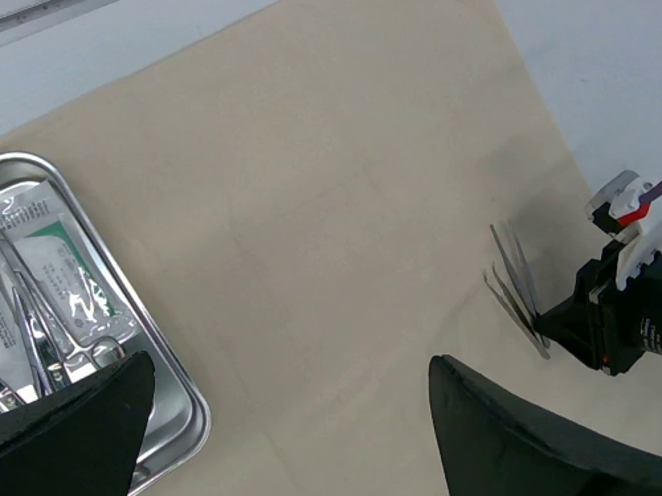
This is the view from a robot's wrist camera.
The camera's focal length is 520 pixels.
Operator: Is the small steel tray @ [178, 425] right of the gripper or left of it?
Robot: left
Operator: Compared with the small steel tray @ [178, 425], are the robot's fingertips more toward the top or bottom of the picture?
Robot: top
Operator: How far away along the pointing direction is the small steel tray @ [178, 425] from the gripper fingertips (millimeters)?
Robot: about 94 millimeters
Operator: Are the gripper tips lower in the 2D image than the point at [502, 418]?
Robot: no
